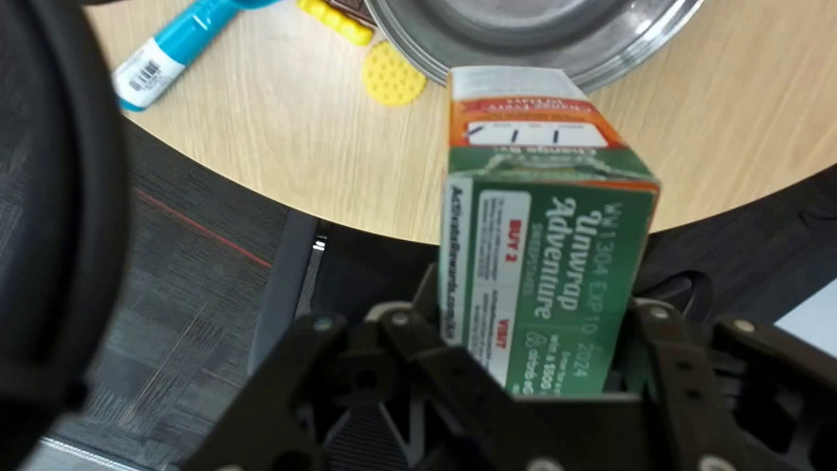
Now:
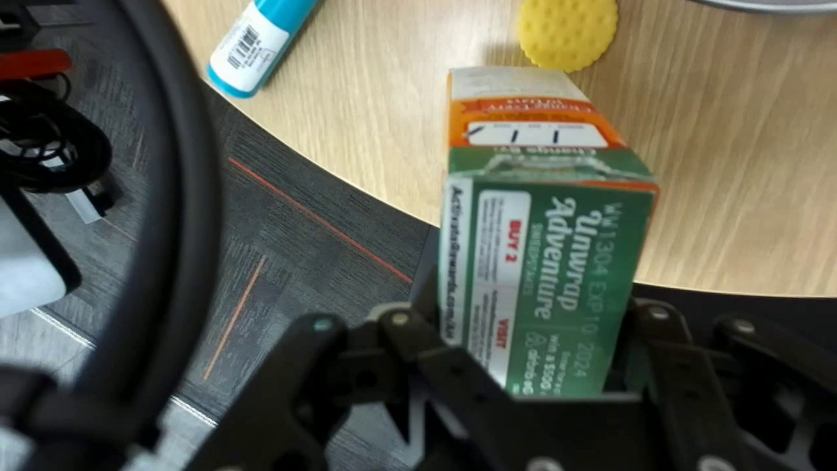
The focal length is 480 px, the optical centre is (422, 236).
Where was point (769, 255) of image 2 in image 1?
hidden
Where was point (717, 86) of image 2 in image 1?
hidden
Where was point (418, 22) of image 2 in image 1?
[288, 62]
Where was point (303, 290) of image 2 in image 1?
[139, 276]
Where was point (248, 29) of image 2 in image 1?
[150, 62]
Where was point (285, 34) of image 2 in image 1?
[181, 65]
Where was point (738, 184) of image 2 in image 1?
hidden
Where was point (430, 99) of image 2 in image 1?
[298, 118]
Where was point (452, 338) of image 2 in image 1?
moved
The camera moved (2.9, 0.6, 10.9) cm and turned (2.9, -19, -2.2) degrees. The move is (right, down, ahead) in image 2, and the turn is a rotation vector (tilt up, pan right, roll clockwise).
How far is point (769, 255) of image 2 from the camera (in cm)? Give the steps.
In image 1: hidden, so can't triangulate
Estimated depth ≈ 26.6 cm
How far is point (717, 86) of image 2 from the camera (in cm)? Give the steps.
In image 1: hidden, so can't triangulate
Estimated depth ≈ 23.6 cm
